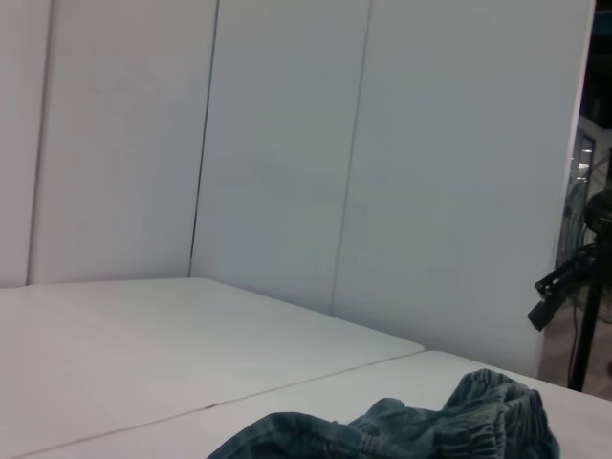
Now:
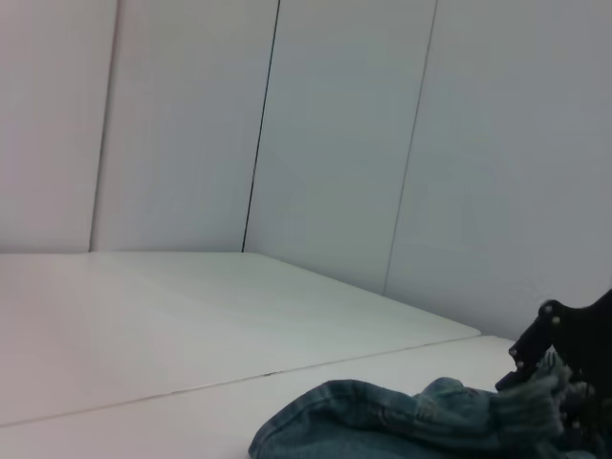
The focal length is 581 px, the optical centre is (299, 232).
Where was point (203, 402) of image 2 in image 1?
[142, 440]
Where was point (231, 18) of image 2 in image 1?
[169, 44]
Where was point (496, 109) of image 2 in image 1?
[430, 130]
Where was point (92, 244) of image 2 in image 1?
[29, 276]
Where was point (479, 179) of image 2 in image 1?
[417, 198]
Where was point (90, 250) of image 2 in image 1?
[27, 283]
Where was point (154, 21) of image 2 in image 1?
[88, 48]
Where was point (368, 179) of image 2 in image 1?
[311, 200]
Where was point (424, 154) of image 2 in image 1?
[363, 175]
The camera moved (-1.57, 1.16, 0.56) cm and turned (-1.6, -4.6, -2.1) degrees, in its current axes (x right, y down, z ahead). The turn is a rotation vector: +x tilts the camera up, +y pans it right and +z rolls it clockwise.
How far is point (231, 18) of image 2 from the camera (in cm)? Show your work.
Same point in image 1: (169, 44)
Lens distortion: small
With the camera's turn undone = (169, 44) rotated by (1.6, 4.6, 2.1) degrees = (223, 25)
Shift in x = 223 - 231 = -8 px, too small to triangulate
Depth by eye ≈ 120.3 cm
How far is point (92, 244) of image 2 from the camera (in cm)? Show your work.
Same point in image 1: (29, 276)
Lens distortion: small
With the camera's turn undone = (29, 276) rotated by (1.6, 4.6, 2.1) degrees = (83, 250)
Shift in x = 83 - 92 = -9 px, too small to triangulate
Depth by eye ≈ 107.4 cm
